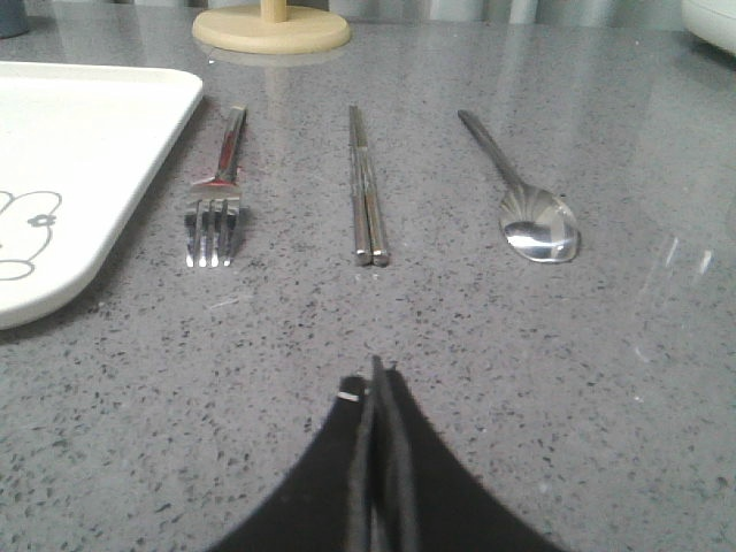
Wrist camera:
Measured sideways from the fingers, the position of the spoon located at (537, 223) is 79 mm to the right.
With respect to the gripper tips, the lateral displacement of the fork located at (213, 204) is 71 mm to the left.
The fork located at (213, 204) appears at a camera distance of 251 mm.
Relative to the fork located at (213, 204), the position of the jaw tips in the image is lower.
